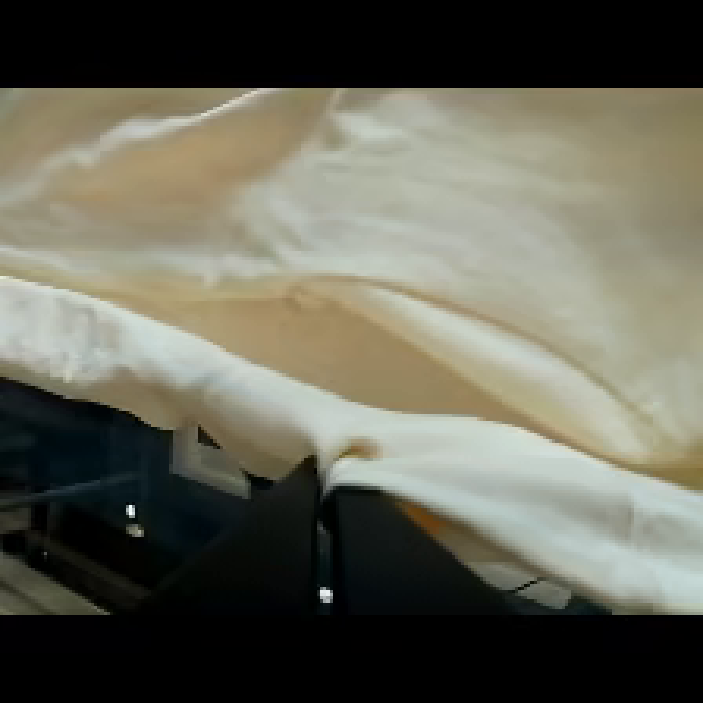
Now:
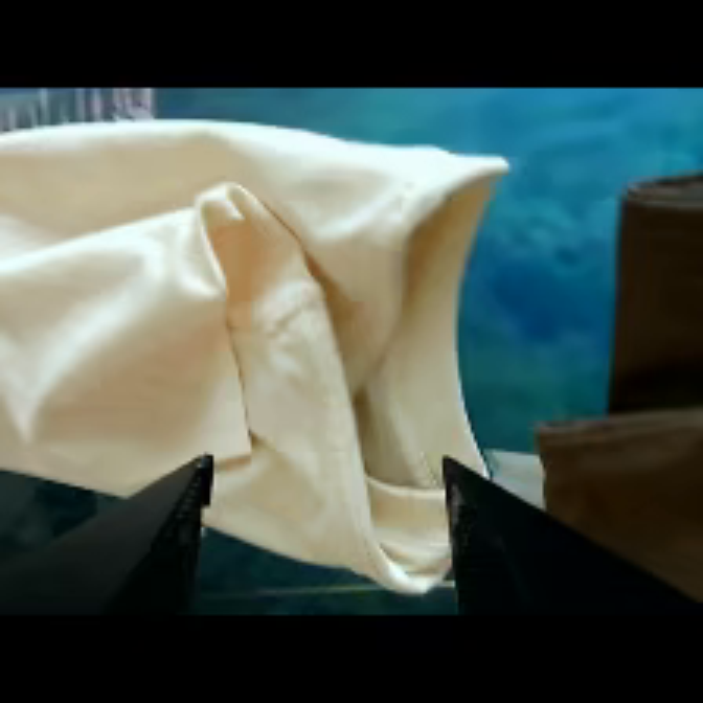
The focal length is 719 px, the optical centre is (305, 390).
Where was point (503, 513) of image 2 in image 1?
on the gripper
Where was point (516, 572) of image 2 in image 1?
on the gripper
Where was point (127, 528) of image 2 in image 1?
on the gripper
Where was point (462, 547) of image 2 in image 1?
on the gripper
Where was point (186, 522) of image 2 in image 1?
on the gripper
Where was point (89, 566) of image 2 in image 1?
on the gripper
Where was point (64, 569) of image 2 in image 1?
on the gripper
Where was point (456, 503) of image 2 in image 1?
on the gripper
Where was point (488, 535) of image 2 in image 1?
on the gripper
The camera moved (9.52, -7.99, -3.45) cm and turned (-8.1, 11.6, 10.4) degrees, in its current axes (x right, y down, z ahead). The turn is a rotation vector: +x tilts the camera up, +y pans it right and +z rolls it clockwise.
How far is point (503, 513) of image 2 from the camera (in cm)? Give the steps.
Same point in image 1: it moves with the camera, so can't triangulate
Depth by eye ≈ 13.2 cm
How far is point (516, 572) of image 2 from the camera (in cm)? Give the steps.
Same point in image 1: it moves with the camera, so can't triangulate
Depth by eye ≈ 11.9 cm
